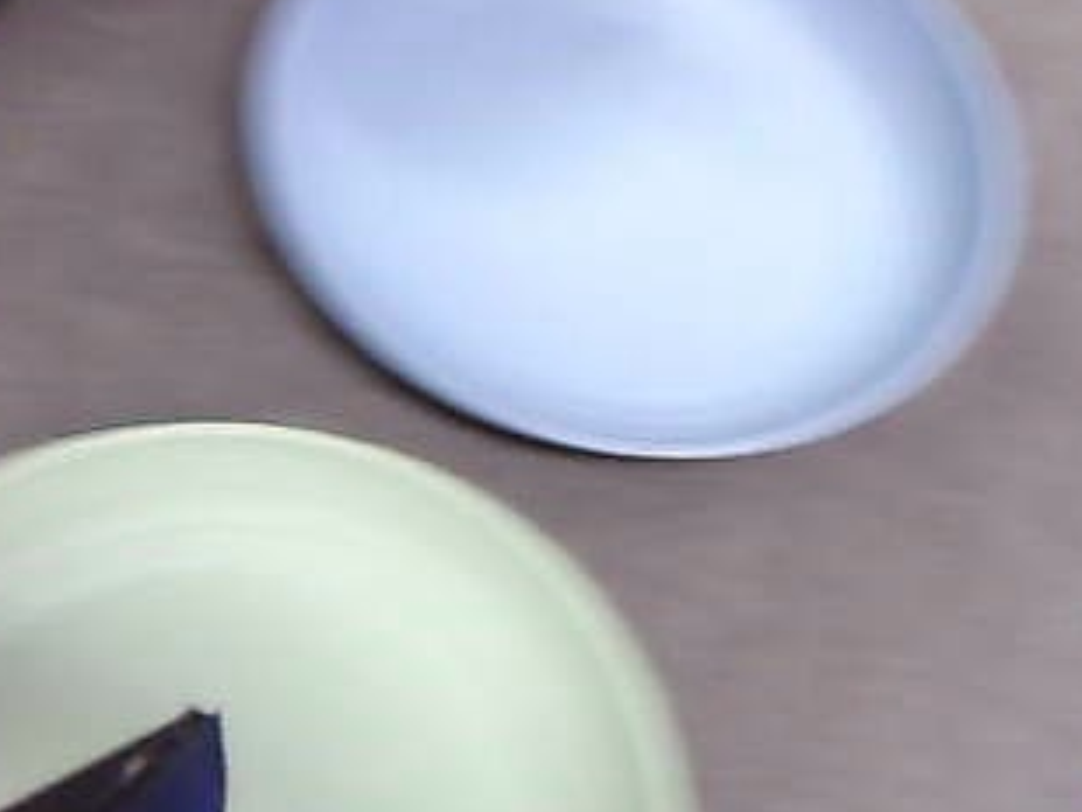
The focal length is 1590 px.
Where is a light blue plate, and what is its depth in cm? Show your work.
Location: (653, 197)
Edge pixels: (250, 154), (1020, 154)
Apparent span = 1020 - 250 = 770 px
True span ≈ 21.8 cm
Distance from the camera = focal length * true span / apparent span = 1590 * 21.8 / 770 = 45.0 cm
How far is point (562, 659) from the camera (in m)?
0.364
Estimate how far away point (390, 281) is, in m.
0.413
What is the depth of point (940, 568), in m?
0.407
